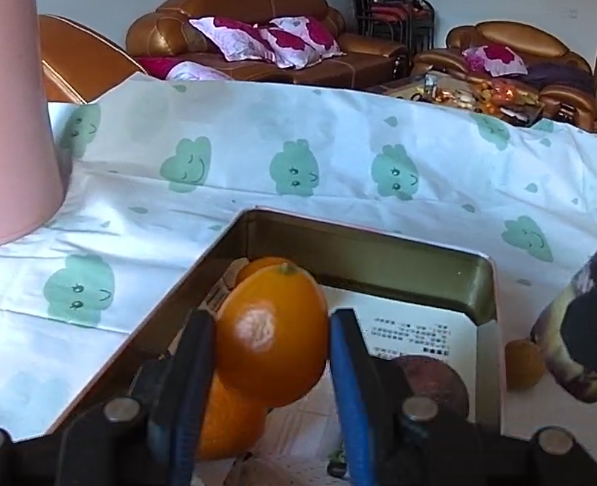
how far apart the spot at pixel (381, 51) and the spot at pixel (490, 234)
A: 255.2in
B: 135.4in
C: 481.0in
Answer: B
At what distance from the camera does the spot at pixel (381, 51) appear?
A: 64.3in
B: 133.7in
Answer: B
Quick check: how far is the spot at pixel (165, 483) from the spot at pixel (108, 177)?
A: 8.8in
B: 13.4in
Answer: B
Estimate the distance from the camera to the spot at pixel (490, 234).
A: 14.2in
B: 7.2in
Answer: A
